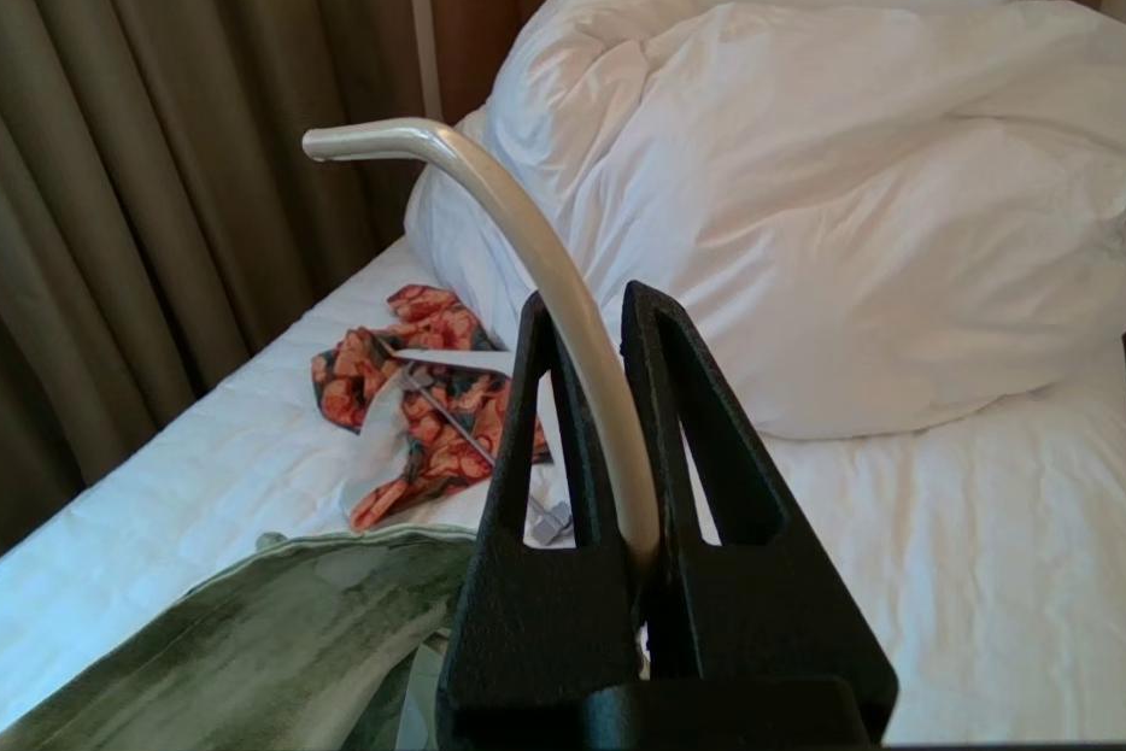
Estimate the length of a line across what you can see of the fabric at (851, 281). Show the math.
True size ≈ 54.5 cm
Endpoints: (842, 436), (869, 9)
Size in pixels = √((869 - 842)² + (436 - 9)²) = 428 px
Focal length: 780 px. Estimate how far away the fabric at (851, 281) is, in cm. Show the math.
Distance from the camera = focal length × true size / size in pixels = 780 × 54.5 / 428 = 99.3 cm
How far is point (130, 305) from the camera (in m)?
1.63
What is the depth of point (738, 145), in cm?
91.0
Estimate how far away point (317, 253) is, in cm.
206.7
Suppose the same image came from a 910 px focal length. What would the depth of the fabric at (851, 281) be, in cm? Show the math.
Distance from the camera = focal length × true size / size in pixels = 910 × 54.5 / 428 = 115.9 cm
